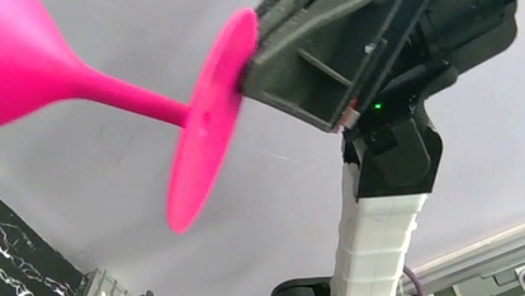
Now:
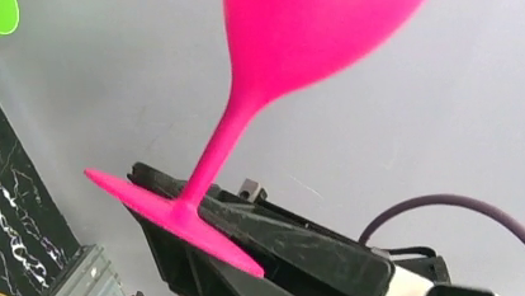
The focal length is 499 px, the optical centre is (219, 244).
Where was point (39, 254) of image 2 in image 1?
[47, 295]
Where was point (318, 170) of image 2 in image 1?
[284, 137]
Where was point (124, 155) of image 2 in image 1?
[98, 175]
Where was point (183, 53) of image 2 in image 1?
[122, 65]
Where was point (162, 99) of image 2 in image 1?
[116, 114]
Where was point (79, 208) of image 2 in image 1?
[71, 240]
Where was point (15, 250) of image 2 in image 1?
out of view
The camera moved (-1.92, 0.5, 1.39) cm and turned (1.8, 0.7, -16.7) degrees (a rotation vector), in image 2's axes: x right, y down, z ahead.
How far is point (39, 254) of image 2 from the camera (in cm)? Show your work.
In image 1: (47, 295)
Lens distortion: small
With the camera's turn undone = (47, 295) rotated by (-1.8, -0.7, 16.7) degrees = (30, 258)
Disparity in x = 30 - 39 = -9 px, too small to triangulate
Depth ≈ 75.3 cm
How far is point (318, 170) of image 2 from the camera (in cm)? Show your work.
In image 1: (284, 137)
Lens distortion: small
With the camera's turn undone = (284, 137) rotated by (-1.8, -0.7, 16.7) degrees = (303, 175)
Disparity in x = 303 - 318 = -15 px
Pixels from centre = 303 - 219 = 84 px
Depth = (focal length · move right - pixels from centre · move ahead) / disparity = (499 · (-1.92) - 84 · 1.39) / (-15) = (-958.08 - 116.76) / (-15) = -1074.84 / (-15) = 71.7 cm
